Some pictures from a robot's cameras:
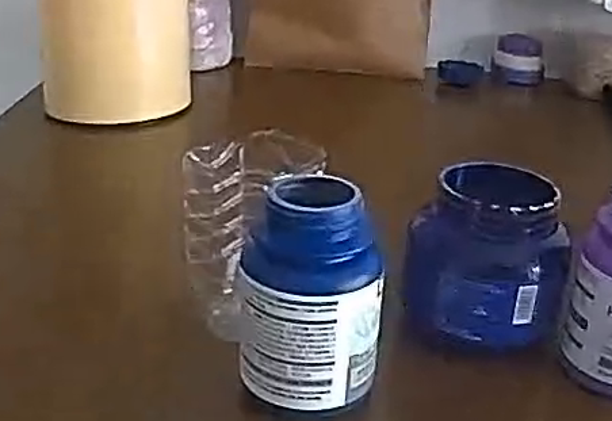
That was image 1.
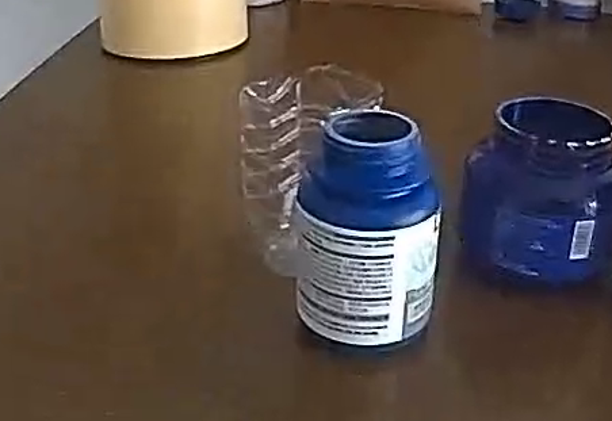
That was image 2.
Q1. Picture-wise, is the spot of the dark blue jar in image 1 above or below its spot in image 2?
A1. below

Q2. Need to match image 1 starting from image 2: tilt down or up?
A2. up

